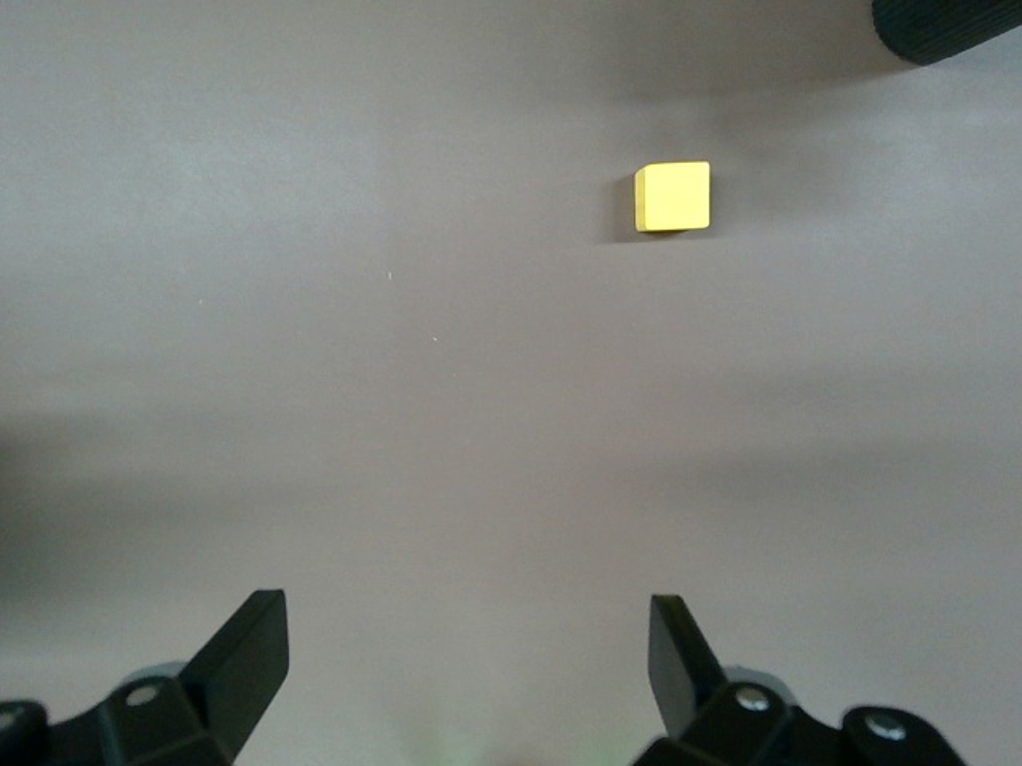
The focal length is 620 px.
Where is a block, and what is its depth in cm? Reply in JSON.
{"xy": [671, 195], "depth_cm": 47.3}
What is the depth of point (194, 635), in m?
0.622
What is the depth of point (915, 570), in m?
0.580
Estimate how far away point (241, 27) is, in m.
0.502
